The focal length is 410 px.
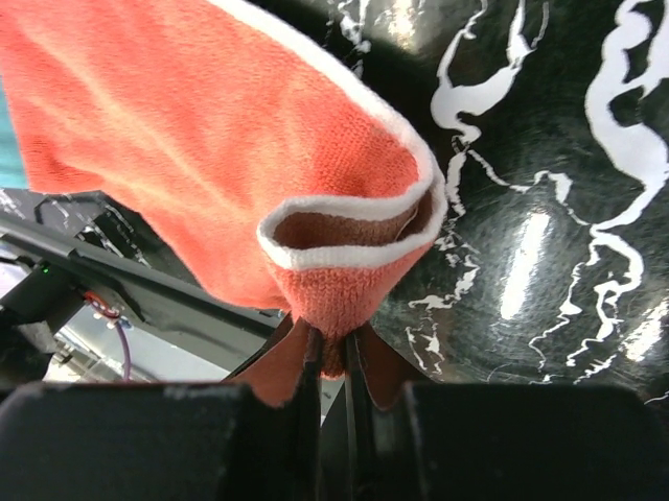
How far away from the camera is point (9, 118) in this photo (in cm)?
17.2

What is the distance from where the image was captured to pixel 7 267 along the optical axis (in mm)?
482

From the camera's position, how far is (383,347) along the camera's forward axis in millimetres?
97

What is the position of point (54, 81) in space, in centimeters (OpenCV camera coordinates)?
(-11.0, -6.7, 15.7)

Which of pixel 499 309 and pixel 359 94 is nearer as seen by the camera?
pixel 359 94

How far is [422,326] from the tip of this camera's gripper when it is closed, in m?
0.080

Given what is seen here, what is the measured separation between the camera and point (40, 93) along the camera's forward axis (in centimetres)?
16.2

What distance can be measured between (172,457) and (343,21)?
4.66 inches

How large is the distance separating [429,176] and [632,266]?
0.075m

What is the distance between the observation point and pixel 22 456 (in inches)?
1.20

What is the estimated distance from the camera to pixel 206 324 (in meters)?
0.373

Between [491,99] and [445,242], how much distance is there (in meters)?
0.062

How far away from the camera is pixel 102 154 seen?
17.9 cm

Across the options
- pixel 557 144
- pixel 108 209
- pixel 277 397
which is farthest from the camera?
pixel 108 209

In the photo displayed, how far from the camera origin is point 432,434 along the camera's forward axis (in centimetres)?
3.7

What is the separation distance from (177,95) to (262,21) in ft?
0.152

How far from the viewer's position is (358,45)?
0.389ft

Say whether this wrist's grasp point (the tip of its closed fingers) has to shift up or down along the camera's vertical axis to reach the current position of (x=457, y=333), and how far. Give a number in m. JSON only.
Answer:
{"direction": "down", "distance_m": 0.020}

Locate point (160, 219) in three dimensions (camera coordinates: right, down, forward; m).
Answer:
(-0.087, -0.017, 0.200)

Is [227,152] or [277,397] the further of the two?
[227,152]

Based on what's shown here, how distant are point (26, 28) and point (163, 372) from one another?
23.87 inches

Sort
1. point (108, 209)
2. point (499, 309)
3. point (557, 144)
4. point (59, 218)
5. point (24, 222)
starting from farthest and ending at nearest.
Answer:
point (24, 222) → point (59, 218) → point (108, 209) → point (499, 309) → point (557, 144)

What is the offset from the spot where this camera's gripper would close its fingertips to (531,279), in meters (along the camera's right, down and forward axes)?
(0.075, -0.010, 0.005)

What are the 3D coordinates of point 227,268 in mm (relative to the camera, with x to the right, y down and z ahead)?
(-53, 7, 196)

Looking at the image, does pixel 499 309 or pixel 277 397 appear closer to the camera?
pixel 277 397

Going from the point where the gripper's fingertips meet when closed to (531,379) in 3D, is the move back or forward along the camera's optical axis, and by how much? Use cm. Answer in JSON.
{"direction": "forward", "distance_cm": 5.4}

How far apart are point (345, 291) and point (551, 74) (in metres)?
0.076
